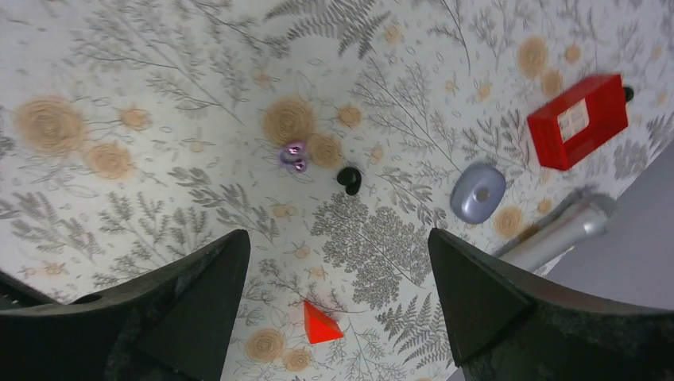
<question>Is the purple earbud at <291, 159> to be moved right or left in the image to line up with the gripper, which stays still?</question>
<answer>Right.</answer>
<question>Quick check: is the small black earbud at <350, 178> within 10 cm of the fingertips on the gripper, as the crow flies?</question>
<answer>No.</answer>
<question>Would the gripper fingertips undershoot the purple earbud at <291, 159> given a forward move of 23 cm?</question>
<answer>No.</answer>
